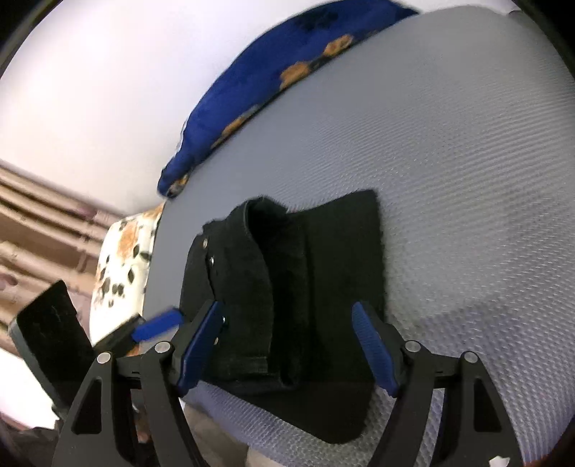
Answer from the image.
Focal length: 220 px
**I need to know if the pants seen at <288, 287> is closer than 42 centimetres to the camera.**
yes

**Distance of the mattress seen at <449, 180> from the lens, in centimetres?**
approximately 12.8 centimetres

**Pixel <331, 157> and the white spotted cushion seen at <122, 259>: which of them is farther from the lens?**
the white spotted cushion seen at <122, 259>

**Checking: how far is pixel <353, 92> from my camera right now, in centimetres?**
approximately 22.7 centimetres

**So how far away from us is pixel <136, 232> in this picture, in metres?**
approximately 0.713 metres

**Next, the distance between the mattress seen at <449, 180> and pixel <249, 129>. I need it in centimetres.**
approximately 38.4 centimetres

